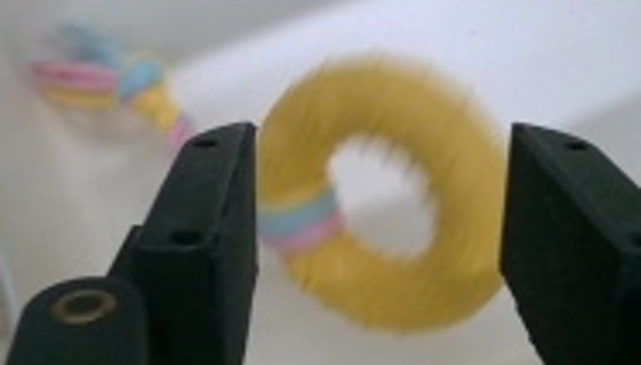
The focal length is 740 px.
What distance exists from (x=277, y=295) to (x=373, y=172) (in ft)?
0.17

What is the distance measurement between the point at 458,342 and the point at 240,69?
113 millimetres

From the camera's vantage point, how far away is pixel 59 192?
0.734 ft

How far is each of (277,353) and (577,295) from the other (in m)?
0.16

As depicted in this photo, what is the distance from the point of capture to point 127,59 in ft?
0.80

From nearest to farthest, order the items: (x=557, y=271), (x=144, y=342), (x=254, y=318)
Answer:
(x=144, y=342) → (x=557, y=271) → (x=254, y=318)

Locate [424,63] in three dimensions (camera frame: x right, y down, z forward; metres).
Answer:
(0.036, -0.041, 0.254)

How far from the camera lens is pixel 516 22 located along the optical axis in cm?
26.0

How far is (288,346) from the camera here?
0.23m

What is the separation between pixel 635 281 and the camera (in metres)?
0.07

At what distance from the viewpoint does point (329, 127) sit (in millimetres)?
164

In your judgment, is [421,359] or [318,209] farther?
[421,359]

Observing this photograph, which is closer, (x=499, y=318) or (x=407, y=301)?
(x=407, y=301)

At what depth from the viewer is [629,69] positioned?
0.26 meters

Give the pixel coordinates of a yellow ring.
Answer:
(380, 196)

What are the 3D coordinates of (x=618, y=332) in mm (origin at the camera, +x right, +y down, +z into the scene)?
(30, 15, 75)

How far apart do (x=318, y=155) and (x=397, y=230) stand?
80 mm

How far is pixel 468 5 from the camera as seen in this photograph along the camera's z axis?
0.26 metres
